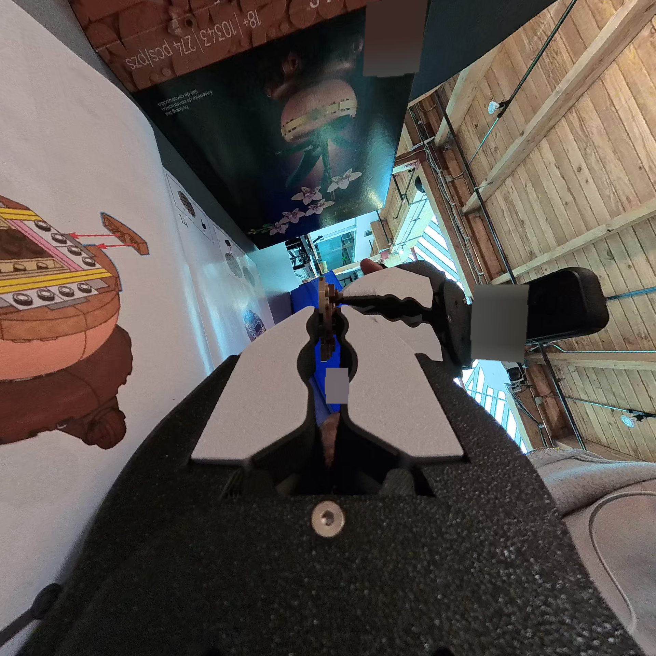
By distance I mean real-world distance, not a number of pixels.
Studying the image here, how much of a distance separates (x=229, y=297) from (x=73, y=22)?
6.03 inches

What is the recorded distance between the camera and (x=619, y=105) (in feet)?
7.298

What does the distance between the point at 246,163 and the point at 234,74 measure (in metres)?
0.071

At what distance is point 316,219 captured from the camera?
14.21 inches

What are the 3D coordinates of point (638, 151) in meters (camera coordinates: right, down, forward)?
(2.485, -1.414, 2.201)

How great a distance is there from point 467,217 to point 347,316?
17.142 feet

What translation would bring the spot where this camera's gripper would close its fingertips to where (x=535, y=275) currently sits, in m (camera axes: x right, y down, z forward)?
(2.742, -0.690, 3.498)

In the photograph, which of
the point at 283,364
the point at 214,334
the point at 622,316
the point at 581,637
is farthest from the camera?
the point at 622,316

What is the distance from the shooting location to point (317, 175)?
281 mm

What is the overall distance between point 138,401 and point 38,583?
0.043 m

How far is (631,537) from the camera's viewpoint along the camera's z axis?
0.188 metres

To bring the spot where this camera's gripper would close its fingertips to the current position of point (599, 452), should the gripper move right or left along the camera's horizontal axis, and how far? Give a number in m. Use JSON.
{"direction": "right", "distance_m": 3.309}

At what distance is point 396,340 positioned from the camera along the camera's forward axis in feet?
0.333

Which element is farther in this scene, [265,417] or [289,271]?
[289,271]

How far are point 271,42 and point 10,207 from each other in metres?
0.171

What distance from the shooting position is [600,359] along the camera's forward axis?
2.838 metres

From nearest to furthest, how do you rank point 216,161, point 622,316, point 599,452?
point 216,161 < point 622,316 < point 599,452

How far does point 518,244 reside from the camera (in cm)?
382.0

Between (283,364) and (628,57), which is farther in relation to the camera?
(628,57)

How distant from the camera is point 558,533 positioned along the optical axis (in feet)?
0.166

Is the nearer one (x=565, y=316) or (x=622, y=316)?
(x=565, y=316)

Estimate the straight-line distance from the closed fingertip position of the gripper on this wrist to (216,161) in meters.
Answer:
0.179

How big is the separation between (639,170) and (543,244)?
3.898ft

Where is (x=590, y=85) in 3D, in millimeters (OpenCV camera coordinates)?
(2276, -2096, 2383)

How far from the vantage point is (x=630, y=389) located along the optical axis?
113.03 inches

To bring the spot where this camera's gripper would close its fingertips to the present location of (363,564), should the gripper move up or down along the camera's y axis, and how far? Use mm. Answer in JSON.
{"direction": "down", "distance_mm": 47}

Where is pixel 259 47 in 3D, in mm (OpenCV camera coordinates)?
(-40, -165, 162)
